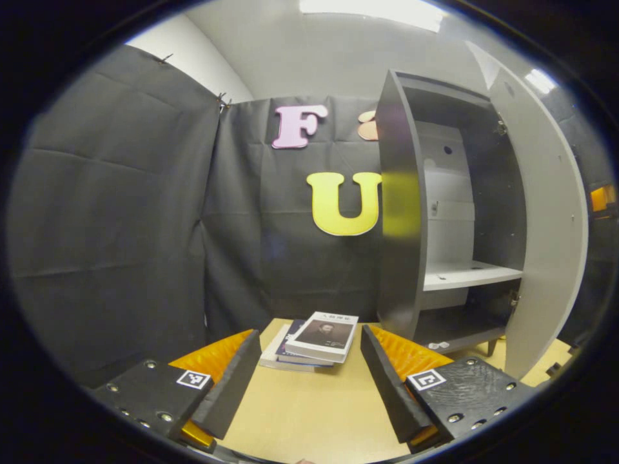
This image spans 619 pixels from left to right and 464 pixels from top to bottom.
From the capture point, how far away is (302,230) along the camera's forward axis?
0.956 metres

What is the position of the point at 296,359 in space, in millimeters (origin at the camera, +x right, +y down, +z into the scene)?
(-37, 426, 494)

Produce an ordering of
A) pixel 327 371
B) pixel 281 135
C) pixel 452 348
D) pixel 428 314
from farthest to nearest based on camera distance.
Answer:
pixel 281 135, pixel 428 314, pixel 327 371, pixel 452 348

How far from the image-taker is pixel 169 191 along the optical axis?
728mm

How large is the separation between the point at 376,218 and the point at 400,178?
0.428m

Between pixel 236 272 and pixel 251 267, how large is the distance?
8.6cm

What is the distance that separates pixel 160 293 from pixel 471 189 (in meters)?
1.348

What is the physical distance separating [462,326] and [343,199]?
78.4 centimetres

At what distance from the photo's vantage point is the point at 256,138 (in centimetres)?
101.5

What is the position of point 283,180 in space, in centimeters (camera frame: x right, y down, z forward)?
(-13.0, -29.2, 98.5)

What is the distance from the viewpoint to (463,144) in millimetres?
633

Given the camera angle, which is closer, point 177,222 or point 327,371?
point 327,371

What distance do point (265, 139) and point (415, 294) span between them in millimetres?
1070

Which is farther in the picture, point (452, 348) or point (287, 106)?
point (287, 106)

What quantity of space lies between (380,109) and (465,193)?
0.501 meters

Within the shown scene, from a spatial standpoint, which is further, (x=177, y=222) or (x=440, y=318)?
(x=177, y=222)

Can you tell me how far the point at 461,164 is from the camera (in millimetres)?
642

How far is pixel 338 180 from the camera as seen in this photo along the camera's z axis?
0.953m

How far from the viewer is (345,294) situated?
3.064 feet

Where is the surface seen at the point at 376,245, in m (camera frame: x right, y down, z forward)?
(0.312, 0.069, 0.914)

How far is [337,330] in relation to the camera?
58.7cm

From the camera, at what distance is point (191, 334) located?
73.0 centimetres

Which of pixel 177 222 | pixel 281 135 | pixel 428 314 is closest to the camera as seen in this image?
pixel 428 314
